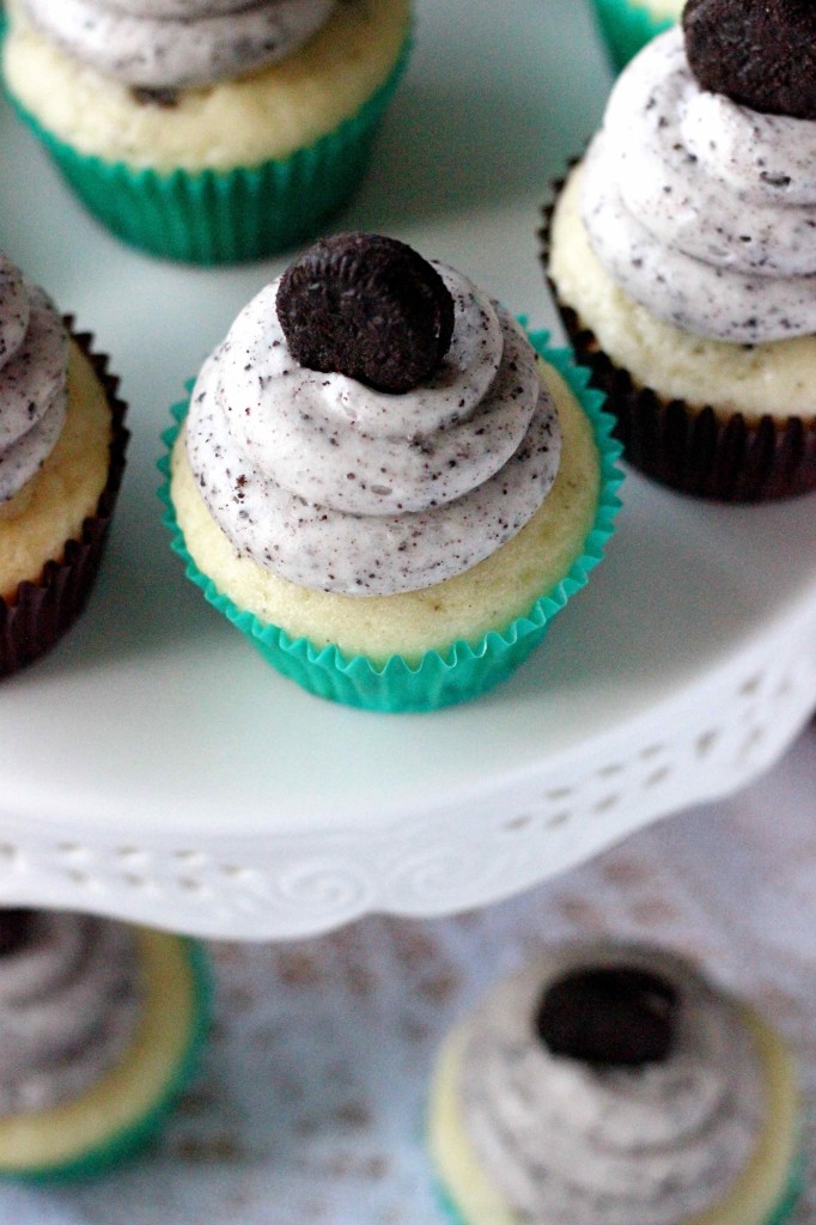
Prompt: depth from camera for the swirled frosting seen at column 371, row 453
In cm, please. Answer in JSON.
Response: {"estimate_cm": 35.1}

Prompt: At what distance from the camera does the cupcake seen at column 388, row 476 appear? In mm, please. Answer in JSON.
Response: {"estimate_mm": 351}

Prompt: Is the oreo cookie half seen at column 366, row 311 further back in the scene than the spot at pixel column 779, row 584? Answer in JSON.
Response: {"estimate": false}

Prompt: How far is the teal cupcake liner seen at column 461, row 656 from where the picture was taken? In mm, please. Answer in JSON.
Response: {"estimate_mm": 375}

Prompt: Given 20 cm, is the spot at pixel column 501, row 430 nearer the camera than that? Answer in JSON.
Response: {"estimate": false}

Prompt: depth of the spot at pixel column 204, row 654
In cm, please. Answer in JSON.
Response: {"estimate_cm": 39.5}

